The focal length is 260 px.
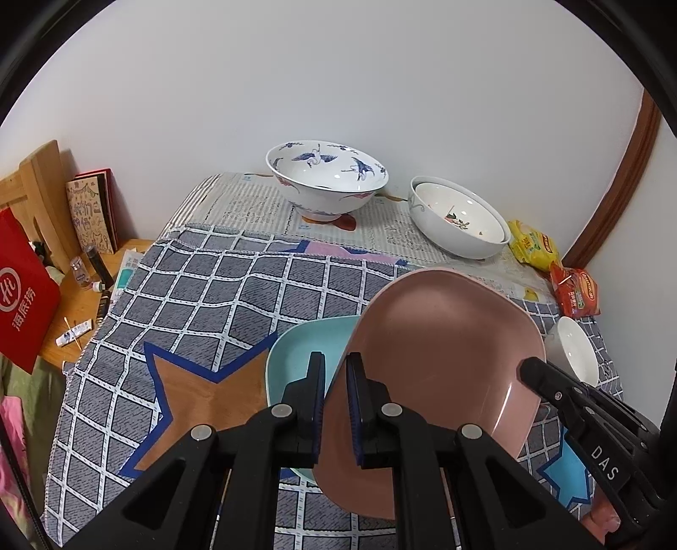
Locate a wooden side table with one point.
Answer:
(80, 305)

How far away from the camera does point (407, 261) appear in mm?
336

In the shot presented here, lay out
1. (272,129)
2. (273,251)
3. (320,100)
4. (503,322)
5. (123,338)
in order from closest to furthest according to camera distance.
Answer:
(503,322)
(123,338)
(273,251)
(320,100)
(272,129)

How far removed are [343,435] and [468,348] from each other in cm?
9.0

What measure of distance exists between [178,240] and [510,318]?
357 mm

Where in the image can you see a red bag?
[23,296]

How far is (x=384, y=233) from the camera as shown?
0.389 m

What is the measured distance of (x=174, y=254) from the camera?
28.1cm

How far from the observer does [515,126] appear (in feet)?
1.123

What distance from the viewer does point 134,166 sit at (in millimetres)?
392

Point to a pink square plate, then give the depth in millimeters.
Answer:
(440,351), 140 millimeters

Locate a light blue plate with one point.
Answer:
(305, 351)

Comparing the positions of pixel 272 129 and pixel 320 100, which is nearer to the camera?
pixel 320 100

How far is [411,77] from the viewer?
30.9 centimetres

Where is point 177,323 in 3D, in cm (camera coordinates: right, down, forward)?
(-14.9, 2.8, 21.6)

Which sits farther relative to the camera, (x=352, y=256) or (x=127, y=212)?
(x=127, y=212)

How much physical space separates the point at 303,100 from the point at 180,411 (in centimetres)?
46.4

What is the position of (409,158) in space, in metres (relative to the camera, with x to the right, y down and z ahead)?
(0.142, -0.255, 0.425)

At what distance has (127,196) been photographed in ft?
1.444

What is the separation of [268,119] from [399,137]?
0.235m

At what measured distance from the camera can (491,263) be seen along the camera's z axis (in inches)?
16.23

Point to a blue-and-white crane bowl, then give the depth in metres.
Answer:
(326, 178), 0.419 metres
